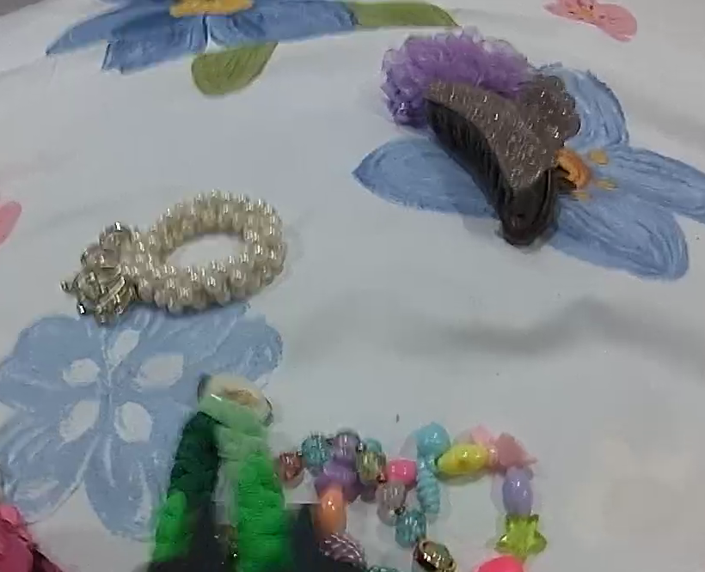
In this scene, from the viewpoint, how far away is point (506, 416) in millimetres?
144

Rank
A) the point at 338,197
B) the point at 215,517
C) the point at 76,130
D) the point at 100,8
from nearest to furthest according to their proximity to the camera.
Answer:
the point at 215,517 < the point at 338,197 < the point at 76,130 < the point at 100,8

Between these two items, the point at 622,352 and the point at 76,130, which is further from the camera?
the point at 76,130

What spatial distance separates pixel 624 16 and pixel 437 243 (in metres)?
0.348

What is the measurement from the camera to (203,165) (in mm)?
241

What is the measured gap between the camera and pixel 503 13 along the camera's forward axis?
1.160ft

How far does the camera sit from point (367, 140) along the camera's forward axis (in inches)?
9.73

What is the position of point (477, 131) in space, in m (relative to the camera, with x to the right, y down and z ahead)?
(0.052, -0.063, 0.205)

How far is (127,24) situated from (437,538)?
439mm

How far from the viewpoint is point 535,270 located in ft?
0.590

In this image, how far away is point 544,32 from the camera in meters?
0.336

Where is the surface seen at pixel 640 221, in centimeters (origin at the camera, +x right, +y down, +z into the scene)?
(11.9, -3.1, 19.4)

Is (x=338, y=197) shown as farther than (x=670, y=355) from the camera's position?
Yes

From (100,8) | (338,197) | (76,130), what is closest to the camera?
(338,197)

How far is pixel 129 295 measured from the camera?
18.5 cm

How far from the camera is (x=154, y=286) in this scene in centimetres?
18.3

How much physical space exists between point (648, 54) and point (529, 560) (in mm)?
379

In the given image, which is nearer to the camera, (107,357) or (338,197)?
(107,357)

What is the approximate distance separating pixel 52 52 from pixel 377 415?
1.379 feet

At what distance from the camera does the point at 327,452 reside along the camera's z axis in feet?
0.452

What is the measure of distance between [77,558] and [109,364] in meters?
0.069

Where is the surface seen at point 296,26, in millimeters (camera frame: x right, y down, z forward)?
(-31, -188, 346)

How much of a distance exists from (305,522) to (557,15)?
0.406 meters
